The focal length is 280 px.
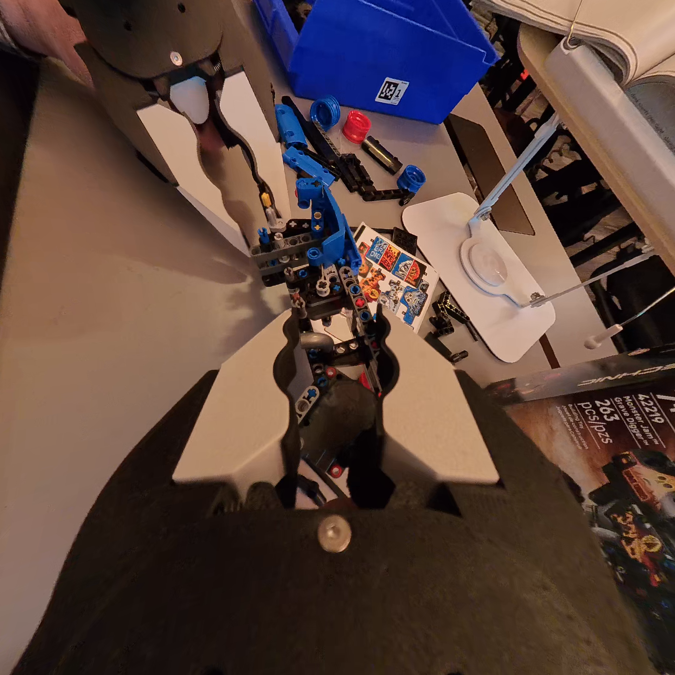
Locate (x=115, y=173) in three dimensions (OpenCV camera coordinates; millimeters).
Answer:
(-177, -130, 226)

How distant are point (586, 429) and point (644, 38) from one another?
26.3 centimetres

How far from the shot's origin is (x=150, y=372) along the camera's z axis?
187 millimetres

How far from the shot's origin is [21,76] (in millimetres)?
214

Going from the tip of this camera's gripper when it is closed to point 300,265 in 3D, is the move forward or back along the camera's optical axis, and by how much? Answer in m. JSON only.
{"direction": "forward", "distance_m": 0.028}

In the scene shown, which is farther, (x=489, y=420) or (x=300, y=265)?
(x=300, y=265)

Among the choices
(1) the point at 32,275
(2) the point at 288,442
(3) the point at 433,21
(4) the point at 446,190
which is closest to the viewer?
(2) the point at 288,442

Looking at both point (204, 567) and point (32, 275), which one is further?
point (32, 275)

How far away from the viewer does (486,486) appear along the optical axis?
2.40 inches

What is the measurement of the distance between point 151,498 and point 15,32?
0.329 metres

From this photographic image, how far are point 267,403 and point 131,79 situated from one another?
0.672 feet

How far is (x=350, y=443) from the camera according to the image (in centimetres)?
13.8

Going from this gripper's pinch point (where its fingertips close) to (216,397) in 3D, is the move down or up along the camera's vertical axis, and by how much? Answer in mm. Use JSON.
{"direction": "down", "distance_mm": 32}

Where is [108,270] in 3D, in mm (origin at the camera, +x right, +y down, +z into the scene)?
(-161, -47, 199)

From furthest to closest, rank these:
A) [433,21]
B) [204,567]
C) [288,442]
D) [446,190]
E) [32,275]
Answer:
[433,21]
[446,190]
[32,275]
[288,442]
[204,567]

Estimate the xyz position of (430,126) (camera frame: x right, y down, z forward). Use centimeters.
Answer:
(15.1, -34.3, 46.0)

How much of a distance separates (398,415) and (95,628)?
0.215ft

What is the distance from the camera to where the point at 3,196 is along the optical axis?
0.183 m

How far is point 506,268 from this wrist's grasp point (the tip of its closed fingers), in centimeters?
33.8

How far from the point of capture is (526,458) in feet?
0.218

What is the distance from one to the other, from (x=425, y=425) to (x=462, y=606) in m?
0.037

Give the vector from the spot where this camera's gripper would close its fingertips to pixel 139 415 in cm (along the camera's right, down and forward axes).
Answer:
(-12.4, 6.3, 2.4)

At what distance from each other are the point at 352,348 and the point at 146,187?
224 mm

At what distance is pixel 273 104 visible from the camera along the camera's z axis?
0.613 feet

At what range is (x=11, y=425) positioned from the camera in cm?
15.3

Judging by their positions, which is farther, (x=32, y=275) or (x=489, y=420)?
(x=32, y=275)

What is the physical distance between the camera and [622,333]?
1054mm
